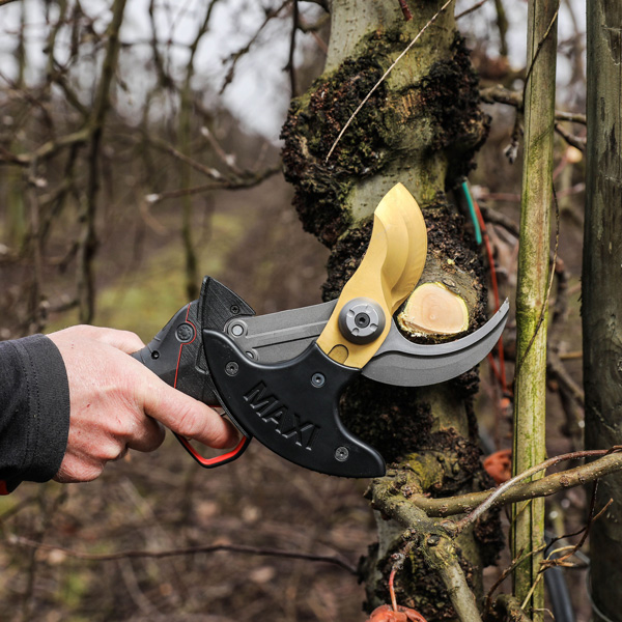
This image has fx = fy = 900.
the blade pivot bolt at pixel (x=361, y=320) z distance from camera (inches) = 24.9
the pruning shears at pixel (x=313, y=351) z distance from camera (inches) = 25.5
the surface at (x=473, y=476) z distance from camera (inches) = 27.7
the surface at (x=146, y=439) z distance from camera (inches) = 27.9
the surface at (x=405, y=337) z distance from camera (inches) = 25.6
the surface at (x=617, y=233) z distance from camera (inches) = 25.4
